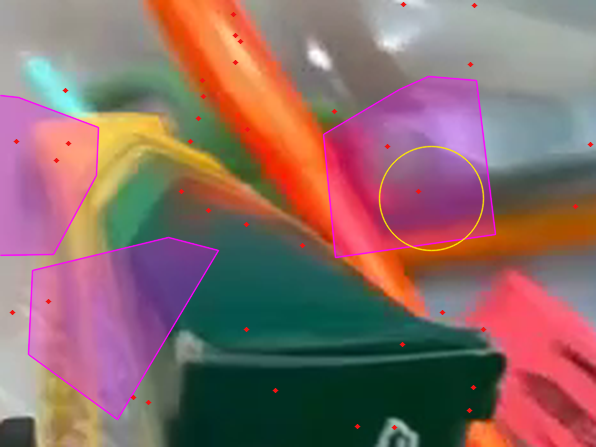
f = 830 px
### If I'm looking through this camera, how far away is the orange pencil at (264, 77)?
It's 159 mm away.

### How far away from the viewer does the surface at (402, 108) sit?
The camera is 175 mm from the surface at (402, 108).

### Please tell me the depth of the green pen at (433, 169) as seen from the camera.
Estimated at 154 mm.

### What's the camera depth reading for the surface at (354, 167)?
Around 160 mm.

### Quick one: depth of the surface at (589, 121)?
It's about 152 mm away.

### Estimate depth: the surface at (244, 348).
Estimated at 61 mm.

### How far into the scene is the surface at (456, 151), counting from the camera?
154 mm or so.

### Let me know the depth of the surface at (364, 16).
Maybe 178 mm.

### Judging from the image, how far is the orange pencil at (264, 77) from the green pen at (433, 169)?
I'd say 35 mm.

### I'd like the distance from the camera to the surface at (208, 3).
It's 159 mm away.

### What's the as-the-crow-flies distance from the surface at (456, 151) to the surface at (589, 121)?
It comes to 21 mm.

